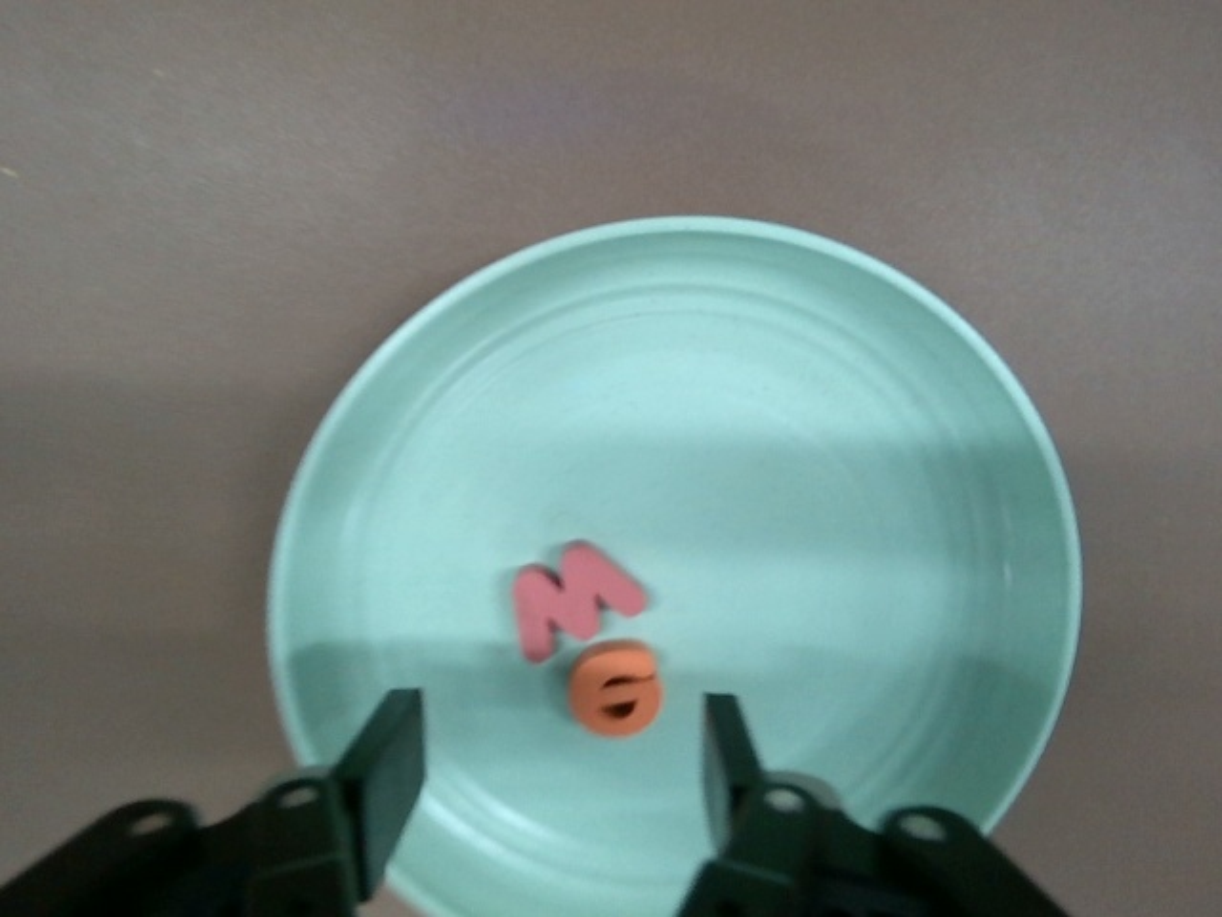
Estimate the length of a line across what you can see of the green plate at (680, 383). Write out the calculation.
Real size ≈ 19.4 cm
Opposite edges: (272, 667), (1058, 459)
Apparent size = sqrt((1058 - 272)^2 + (667 - 459)^2) = 813 px
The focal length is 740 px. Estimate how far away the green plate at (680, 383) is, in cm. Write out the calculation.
Depth = focal length * real size / apparent size = 740 * 19.4 / 813 = 17.7 cm
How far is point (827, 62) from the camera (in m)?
0.182
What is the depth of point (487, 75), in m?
0.178
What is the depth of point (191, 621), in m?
0.199
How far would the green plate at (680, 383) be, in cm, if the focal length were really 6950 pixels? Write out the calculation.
Depth = focal length * real size / apparent size = 6950 * 19.4 / 813 = 165.8 cm
